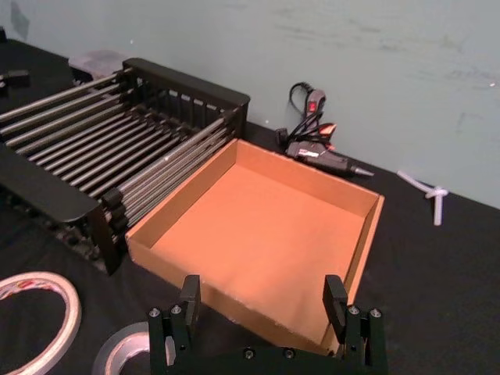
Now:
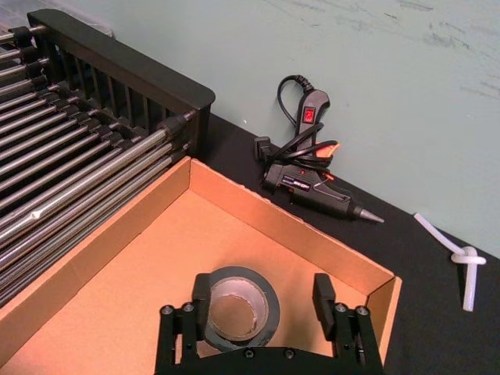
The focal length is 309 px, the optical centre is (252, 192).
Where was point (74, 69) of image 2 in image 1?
[151, 94]
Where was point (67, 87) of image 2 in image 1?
[143, 107]
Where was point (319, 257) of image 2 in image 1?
[329, 195]
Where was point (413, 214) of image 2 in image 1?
[396, 172]
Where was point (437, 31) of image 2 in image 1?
[385, 43]
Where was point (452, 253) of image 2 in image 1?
[426, 193]
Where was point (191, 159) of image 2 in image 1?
[237, 140]
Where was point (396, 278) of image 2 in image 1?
[380, 196]
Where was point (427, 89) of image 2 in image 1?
[387, 79]
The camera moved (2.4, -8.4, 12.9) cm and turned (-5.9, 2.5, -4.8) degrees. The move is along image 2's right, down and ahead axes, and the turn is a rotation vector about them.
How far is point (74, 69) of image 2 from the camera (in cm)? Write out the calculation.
Same point in image 1: (151, 94)
Lens distortion: small
Without the rotation = (151, 94) rotated by (5.9, -2.5, 4.8) degrees = (142, 47)
Shift in x = 142 - 74 = 68 px
Pixels from centre = 142 - 252 = -110 px
Depth = (focal length * move right - pixels from centre * move ahead) / shift = (309 * 2.4 - (-110) * 12.9) / 68 = (741.6 - (-1419)) / 68 = 2160.6 / 68 = 31.8 cm
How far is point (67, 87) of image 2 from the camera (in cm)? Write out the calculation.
Same point in image 1: (143, 107)
Lens distortion: small
Without the rotation = (143, 107) rotated by (5.9, -2.5, 4.8) degrees = (133, 60)
Shift in x = 133 - 67 = 66 px
Pixels from centre = 133 - 252 = -119 px
Depth = (focal length * move right - pixels from centre * move ahead) / shift = (309 * 2.4 - (-119) * 12.9) / 66 = (741.6 - (-1535.1)) / 66 = 2276.7 / 66 = 34.5 cm
